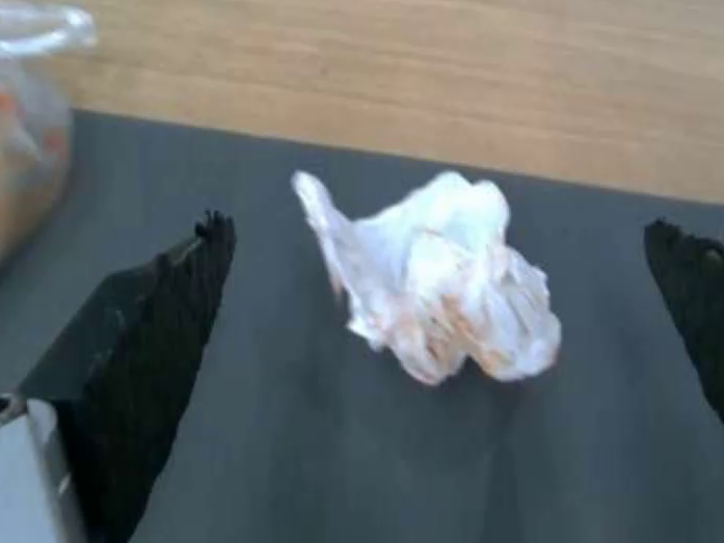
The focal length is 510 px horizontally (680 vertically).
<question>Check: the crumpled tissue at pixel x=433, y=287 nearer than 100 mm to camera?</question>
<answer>no</answer>
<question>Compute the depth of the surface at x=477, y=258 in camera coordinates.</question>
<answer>Roughly 166 mm.</answer>
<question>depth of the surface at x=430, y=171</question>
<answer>Approximately 211 mm.</answer>
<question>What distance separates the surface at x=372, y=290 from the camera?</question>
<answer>Around 164 mm.</answer>
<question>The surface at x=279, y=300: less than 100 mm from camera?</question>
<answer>no</answer>
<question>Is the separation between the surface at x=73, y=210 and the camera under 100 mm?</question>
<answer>no</answer>
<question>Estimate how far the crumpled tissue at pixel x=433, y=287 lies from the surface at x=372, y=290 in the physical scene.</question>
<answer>20 mm</answer>
